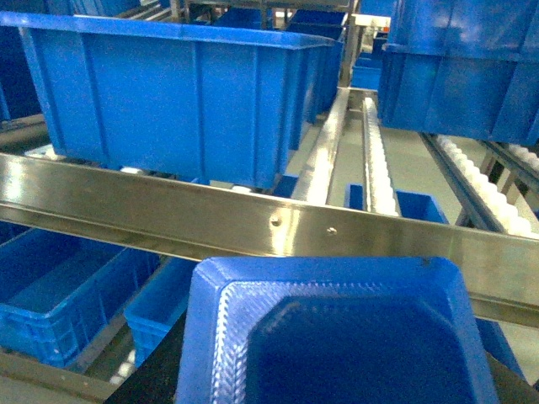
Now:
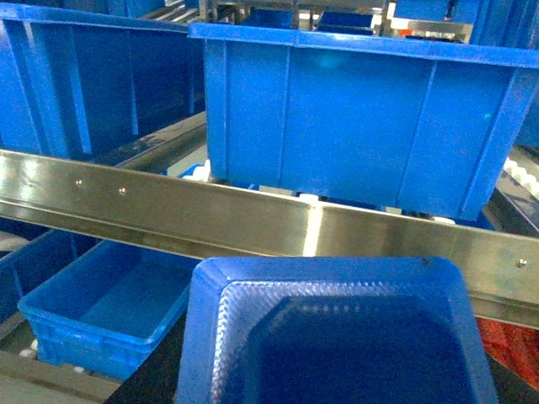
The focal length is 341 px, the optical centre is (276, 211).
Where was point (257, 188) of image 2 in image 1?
[91, 163]
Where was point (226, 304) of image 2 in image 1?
moved
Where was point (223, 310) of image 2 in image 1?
moved
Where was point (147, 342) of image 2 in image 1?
[45, 317]
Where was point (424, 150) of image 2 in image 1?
[212, 124]
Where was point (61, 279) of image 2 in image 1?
out of view
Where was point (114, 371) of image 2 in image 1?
[24, 347]
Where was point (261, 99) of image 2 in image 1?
[73, 81]
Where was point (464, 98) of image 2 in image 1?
[229, 75]
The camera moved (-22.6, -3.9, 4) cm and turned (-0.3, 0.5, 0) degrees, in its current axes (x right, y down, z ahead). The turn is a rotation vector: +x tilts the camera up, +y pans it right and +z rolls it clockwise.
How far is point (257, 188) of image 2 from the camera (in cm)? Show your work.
In image 1: (91, 163)
Lens distortion: small
With the camera's turn undone = (91, 163) rotated by (0.3, -0.5, 0) degrees = (87, 161)
Disparity in x = 87 − 257 = -170 px
Pixels from centre = 87 − 276 = -189 px
Depth = (focal length × move right − pixels from centre × move ahead) ÷ disparity = (341 × (-22.6) − (-189) × 4) ÷ (-170) = (-7706.6 − (-756)) ÷ (-170) = -6950.6 ÷ (-170) = 40.9 cm
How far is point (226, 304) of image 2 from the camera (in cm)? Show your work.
In image 1: it moved, so can't triangulate
Estimated depth ≈ 7.5 cm
